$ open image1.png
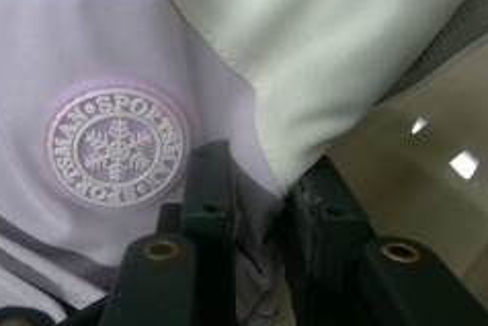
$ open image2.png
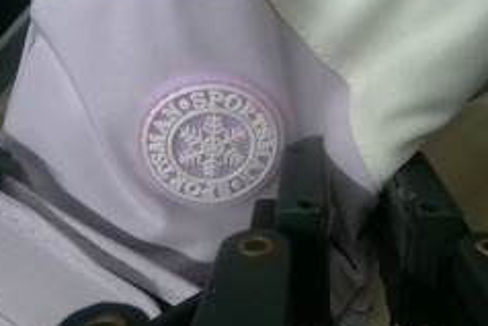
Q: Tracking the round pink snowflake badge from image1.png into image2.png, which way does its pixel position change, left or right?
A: right
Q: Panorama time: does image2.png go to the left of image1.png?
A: yes
